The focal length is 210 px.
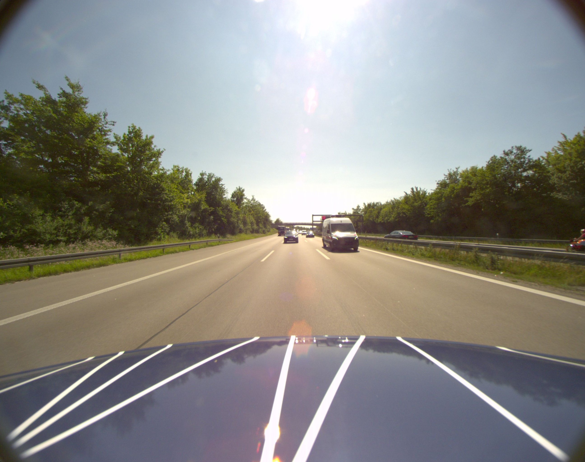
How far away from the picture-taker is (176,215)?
83.0ft

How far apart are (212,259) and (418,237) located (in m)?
18.0

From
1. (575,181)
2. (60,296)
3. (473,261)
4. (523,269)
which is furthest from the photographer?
(575,181)

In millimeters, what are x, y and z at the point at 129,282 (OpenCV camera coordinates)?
(-5843, 1762, 7311)

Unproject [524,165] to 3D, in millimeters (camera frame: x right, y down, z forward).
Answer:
(30991, -9019, 27553)

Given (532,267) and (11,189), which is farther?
(11,189)

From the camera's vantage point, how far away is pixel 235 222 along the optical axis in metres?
46.6

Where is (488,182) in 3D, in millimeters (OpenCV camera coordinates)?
(27417, -7083, 28907)

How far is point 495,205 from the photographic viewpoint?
2906 centimetres

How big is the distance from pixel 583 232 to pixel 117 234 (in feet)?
145

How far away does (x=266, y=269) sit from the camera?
9.25 metres

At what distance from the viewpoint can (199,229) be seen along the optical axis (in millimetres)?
30129

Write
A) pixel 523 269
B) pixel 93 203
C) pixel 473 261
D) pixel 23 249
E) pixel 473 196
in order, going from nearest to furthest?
pixel 523 269, pixel 473 261, pixel 23 249, pixel 93 203, pixel 473 196

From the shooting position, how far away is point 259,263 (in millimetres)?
10834

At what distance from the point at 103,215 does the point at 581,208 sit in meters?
45.0

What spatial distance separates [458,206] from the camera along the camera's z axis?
37.2 m

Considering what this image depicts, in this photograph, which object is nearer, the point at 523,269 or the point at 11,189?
the point at 523,269

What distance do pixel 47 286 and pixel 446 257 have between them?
15598 millimetres

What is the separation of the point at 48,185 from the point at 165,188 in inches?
328

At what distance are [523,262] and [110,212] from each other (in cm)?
2427

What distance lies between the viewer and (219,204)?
131 feet

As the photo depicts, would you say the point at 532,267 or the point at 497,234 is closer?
the point at 532,267

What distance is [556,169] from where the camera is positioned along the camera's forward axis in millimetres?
21782
